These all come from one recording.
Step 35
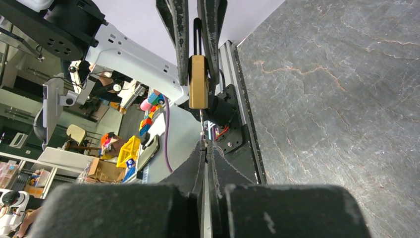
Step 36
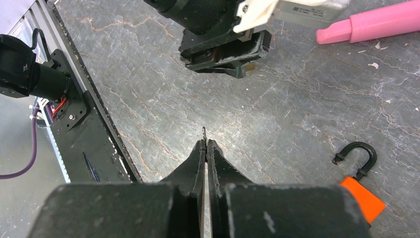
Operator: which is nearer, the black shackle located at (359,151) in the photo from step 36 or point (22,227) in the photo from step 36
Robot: black shackle located at (359,151) in the photo from step 36
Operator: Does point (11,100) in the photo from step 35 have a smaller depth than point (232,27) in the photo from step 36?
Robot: No.
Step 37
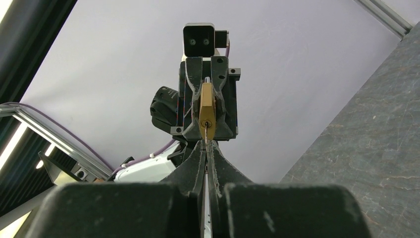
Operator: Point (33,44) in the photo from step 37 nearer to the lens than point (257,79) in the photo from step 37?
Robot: No.
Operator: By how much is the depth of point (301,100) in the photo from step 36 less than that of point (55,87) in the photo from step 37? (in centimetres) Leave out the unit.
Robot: 50.0
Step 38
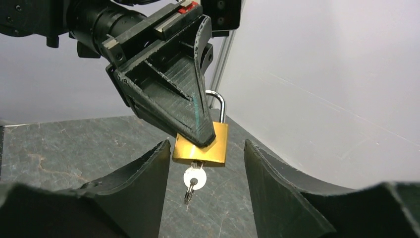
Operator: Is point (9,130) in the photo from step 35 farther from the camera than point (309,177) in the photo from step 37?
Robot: Yes.
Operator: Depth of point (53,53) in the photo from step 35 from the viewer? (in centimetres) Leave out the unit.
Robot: 33.6
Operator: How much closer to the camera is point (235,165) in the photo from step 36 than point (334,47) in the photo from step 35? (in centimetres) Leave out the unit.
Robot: 10.1
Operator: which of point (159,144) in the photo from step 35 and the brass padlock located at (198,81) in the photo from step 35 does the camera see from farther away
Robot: point (159,144) in the photo from step 35
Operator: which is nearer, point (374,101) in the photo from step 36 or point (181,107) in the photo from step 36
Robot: point (374,101) in the photo from step 36
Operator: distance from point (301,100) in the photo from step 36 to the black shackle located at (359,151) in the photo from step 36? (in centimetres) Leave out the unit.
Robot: 8.8
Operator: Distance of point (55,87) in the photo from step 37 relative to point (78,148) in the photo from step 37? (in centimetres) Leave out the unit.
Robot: 24.2
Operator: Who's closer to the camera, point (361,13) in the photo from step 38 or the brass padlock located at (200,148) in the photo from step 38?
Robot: brass padlock located at (200,148) in the photo from step 38
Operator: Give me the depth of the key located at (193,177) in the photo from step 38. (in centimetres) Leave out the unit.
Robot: 13.8
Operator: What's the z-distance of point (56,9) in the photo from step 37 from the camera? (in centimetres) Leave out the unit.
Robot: 227.7
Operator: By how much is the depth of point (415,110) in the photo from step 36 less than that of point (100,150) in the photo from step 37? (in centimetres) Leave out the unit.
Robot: 57.7
